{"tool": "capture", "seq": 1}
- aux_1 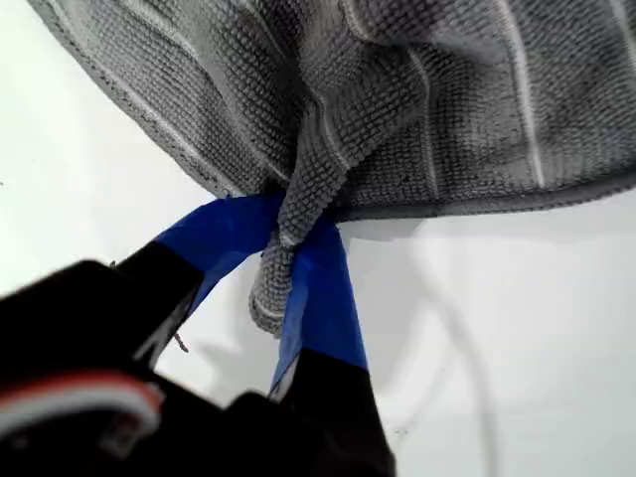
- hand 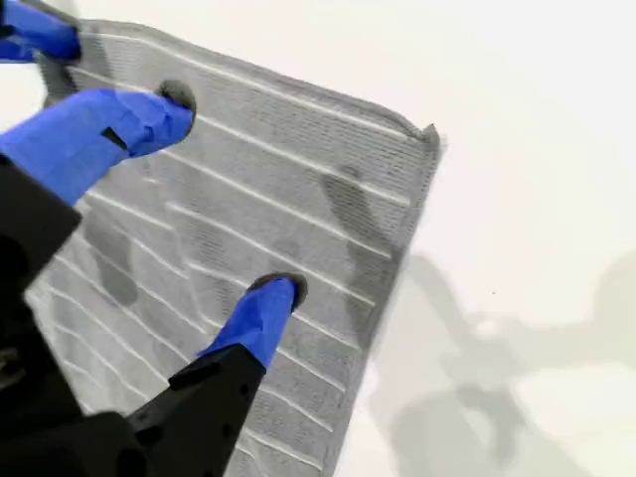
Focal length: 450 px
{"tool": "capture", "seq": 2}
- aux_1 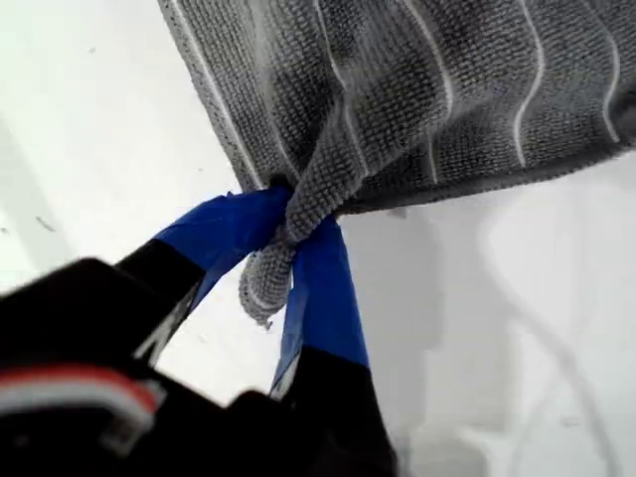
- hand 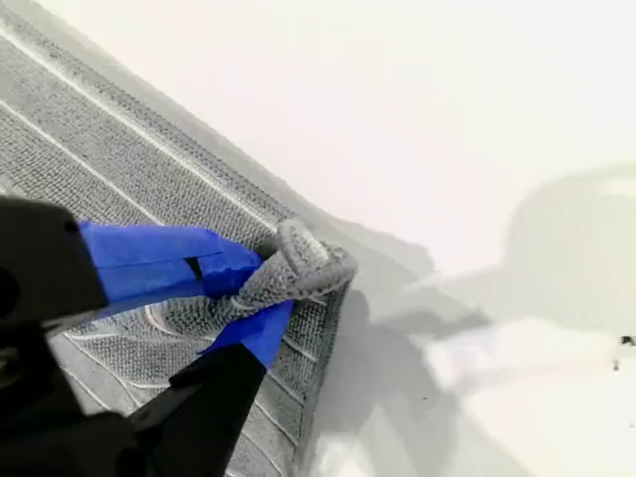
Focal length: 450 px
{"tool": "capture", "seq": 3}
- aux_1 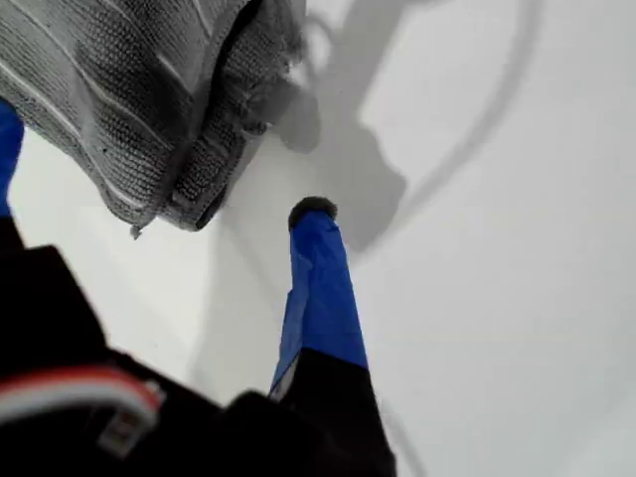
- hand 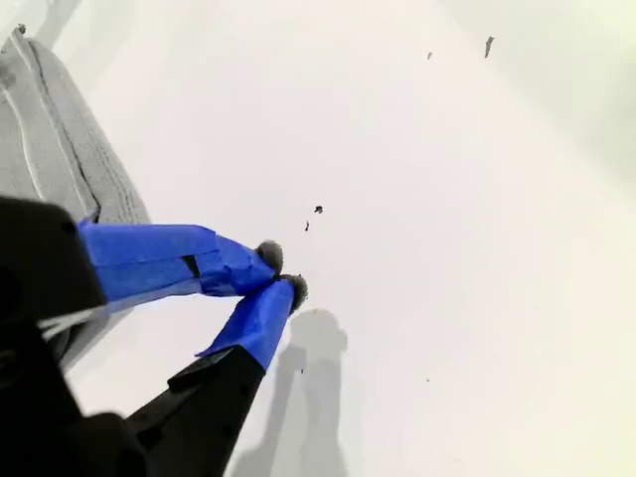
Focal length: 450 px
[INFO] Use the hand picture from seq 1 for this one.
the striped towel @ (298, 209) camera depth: 19.8 centimeters
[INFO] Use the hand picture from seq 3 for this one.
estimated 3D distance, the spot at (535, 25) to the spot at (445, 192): 7.1 centimeters
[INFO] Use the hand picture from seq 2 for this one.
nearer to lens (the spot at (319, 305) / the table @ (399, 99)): the table @ (399, 99)
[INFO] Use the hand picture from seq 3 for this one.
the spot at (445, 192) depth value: 16.1 centimeters
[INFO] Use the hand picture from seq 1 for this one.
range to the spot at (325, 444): 21.9 centimeters
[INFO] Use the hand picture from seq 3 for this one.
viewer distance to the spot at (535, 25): 16.6 centimeters
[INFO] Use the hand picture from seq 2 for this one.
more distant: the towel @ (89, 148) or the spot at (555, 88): the towel @ (89, 148)
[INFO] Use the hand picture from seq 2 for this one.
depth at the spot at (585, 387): 15.2 centimeters
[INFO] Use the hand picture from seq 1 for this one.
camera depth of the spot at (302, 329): 21.1 centimeters
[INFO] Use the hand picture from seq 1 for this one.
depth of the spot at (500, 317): 17.2 centimeters
